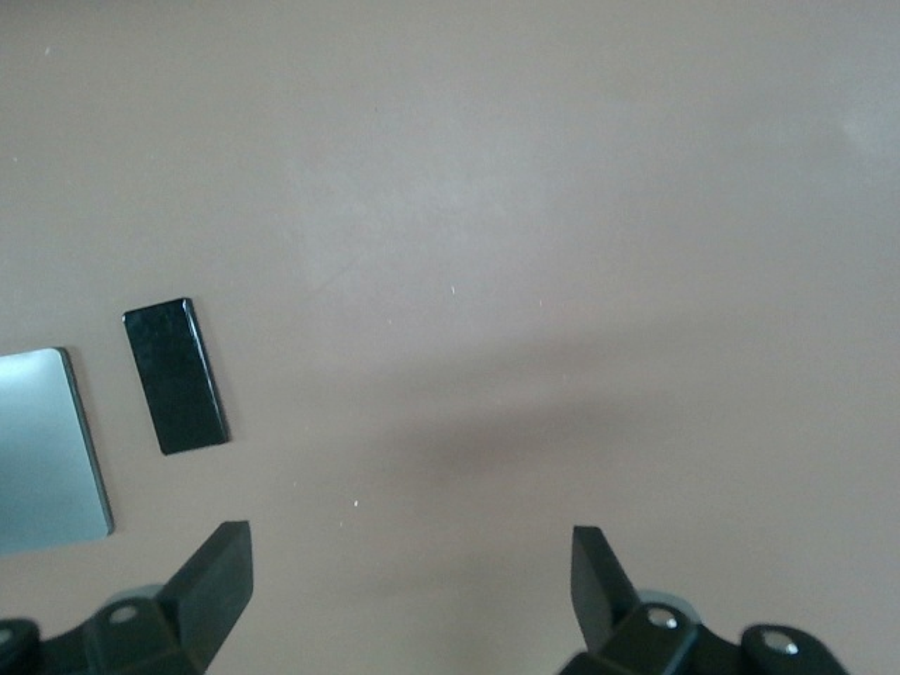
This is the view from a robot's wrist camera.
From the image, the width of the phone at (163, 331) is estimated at 75 millimeters.
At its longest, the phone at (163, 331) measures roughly 155 millimeters.
